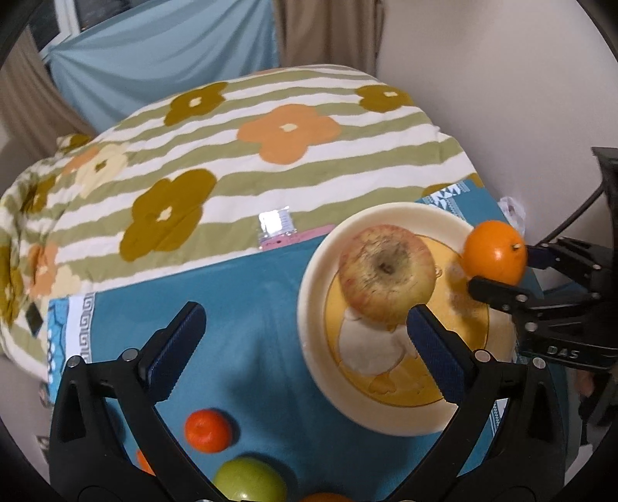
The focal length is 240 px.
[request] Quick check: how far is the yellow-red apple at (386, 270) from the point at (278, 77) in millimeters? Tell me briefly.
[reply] 934 millimetres
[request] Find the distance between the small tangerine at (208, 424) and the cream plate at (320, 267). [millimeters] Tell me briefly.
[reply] About 152 millimetres, straight-line.
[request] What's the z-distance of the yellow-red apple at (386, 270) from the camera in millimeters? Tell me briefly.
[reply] I'd say 144 millimetres.
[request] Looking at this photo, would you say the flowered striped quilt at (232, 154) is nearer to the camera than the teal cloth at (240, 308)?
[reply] no
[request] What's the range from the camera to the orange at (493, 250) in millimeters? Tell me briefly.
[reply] It's 131 millimetres away.
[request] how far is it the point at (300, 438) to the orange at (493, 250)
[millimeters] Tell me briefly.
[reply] It comes to 202 millimetres.
